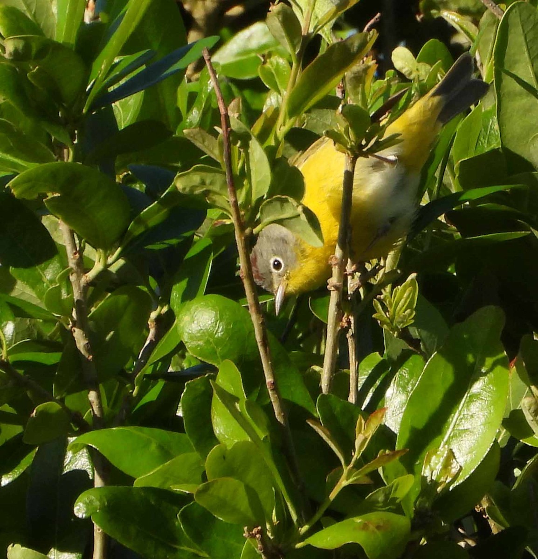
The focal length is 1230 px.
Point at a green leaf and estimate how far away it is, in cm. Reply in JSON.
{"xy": [458, 396], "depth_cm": 40.9}
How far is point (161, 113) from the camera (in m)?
0.520
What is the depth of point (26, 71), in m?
0.431
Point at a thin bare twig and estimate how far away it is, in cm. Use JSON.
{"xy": [250, 283], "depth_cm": 38.4}
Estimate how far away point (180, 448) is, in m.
0.410
